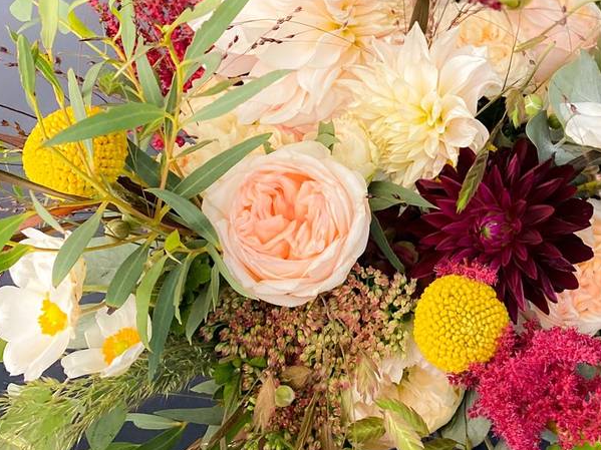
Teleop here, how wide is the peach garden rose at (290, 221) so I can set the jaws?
7.1 cm
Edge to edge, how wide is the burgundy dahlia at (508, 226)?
8.5 cm
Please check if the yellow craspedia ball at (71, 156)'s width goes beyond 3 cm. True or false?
true
